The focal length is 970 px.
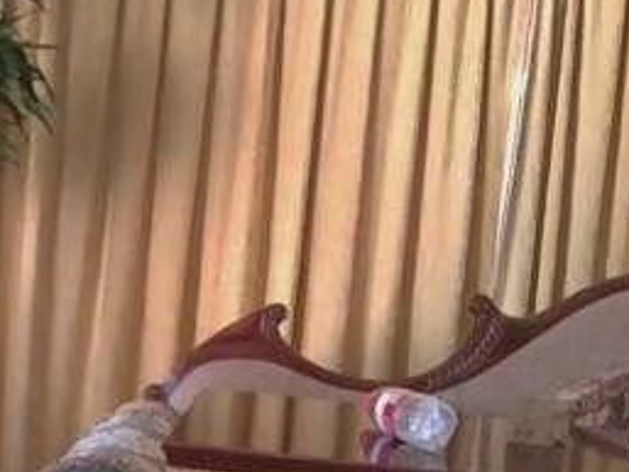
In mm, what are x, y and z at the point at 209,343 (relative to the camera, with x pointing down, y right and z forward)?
(298, -293, 2644)

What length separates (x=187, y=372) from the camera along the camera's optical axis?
2.607 metres

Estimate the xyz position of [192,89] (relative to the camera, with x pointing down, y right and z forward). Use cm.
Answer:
(-48.2, -40.9, 320.2)

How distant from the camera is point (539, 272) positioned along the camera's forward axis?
324.2cm

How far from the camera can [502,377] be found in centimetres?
265.5

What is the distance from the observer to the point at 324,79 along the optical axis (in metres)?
3.238

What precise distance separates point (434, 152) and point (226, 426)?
215.9 cm

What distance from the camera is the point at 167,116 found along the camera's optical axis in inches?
125.83

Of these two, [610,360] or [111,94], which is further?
[111,94]

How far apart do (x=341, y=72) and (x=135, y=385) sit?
4.050 feet

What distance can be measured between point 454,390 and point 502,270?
2.339 feet

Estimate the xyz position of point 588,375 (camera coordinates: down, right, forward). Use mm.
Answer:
(365, 702, 2573)

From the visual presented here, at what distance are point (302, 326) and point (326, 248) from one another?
268mm

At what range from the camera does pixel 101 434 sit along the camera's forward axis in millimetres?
2111

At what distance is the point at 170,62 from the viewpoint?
3.200 metres

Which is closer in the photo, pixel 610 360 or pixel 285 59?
pixel 610 360

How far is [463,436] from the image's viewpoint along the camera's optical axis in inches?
50.01

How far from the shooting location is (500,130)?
3231mm

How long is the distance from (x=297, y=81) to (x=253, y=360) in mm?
1029

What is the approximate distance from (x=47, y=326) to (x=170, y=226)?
0.534 m
